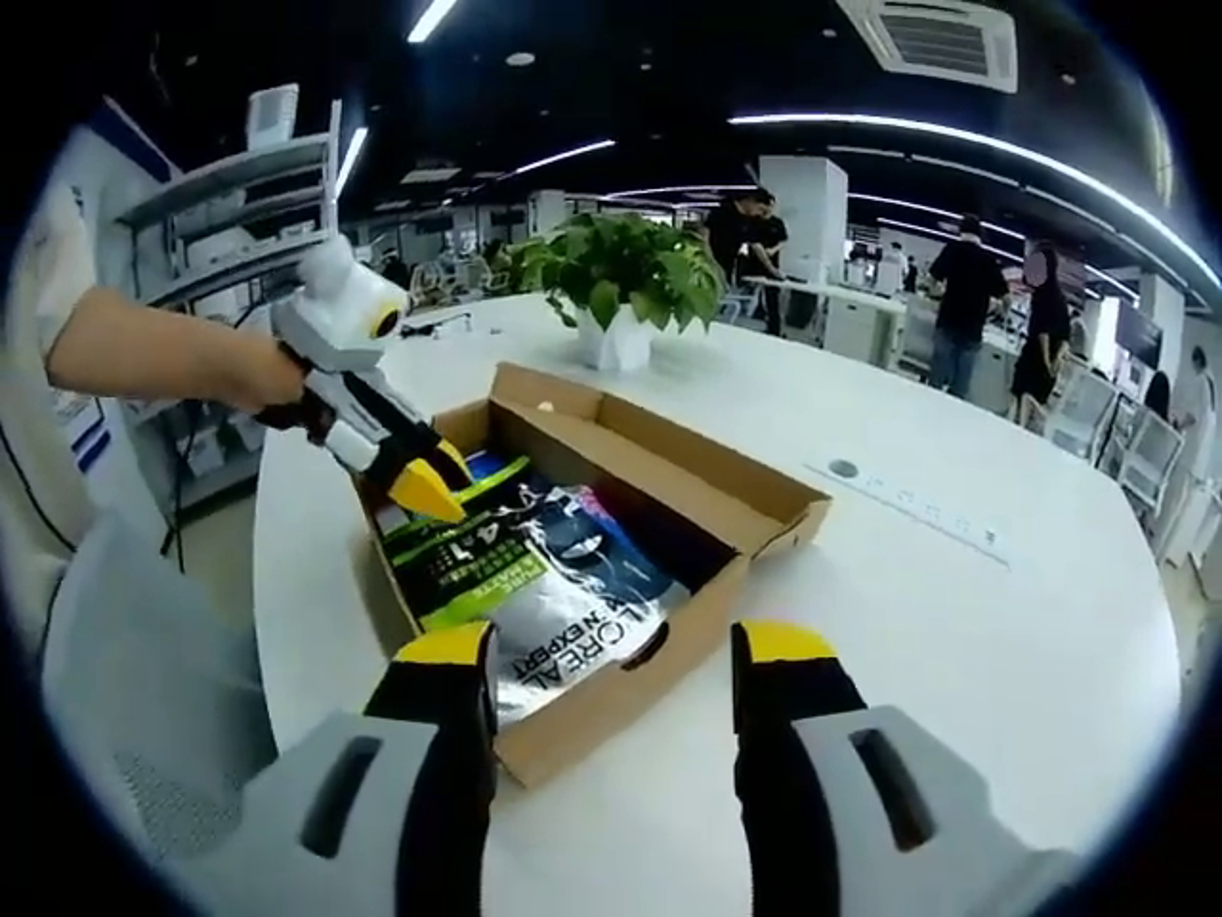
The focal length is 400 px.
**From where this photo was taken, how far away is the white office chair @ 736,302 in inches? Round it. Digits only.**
120

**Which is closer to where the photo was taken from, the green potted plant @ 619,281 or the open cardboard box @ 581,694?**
open cardboard box

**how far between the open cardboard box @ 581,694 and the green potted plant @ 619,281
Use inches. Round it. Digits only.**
24

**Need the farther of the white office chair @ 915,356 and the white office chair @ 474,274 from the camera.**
white office chair @ 474,274

